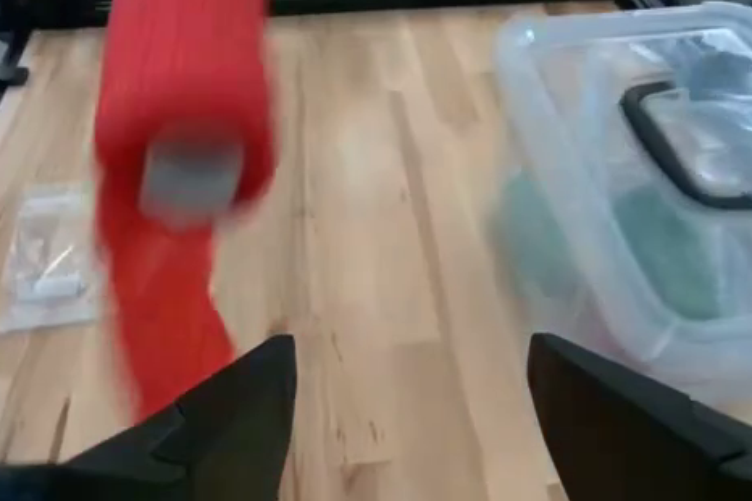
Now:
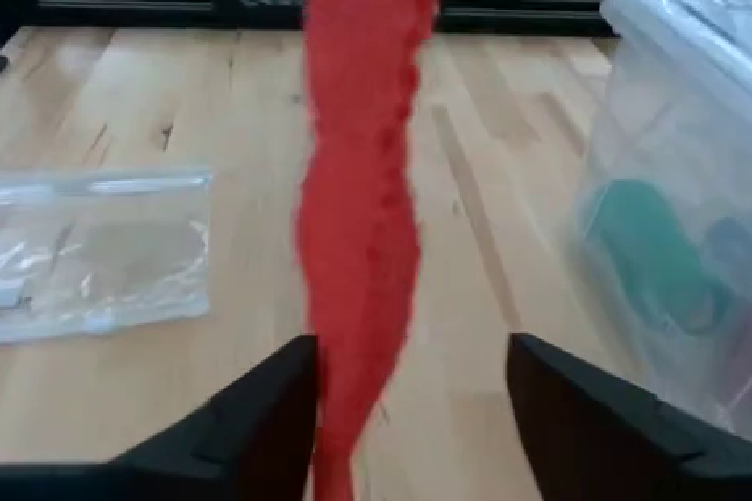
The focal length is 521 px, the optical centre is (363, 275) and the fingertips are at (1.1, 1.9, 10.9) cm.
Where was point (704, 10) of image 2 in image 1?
[552, 74]
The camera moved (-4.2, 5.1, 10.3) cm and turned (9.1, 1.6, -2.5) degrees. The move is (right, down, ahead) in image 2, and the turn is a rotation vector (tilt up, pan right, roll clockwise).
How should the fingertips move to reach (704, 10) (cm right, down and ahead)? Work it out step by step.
In image 1: (552, 74)
Lens distortion: small
With the camera's turn undone = (552, 74) rotated by (-9.1, -1.6, 2.5) degrees = (534, 173)
Disparity in x = 534 - 704 = -170 px
Pixels from centre = 534 - 363 = 171 px
Depth = (focal length * move right - pixels from centre * move ahead) / disparity = (521 * (-4.2) - 171 * 10.3) / (-170) = (-2188.2 - 1761.3) / (-170) = -3949.5 / (-170) = 23.2 cm
Right of the camera: about 15.4 cm
Down from the camera: about -12.0 cm
From the fingertips = (right, down, depth) - fingertips = (15.4, -12.0, 23.2) - (1.1, 1.9, 10.9) = (14.3, -13.9, 12.3) cm
If I closed now, would that point be between the fingertips? no
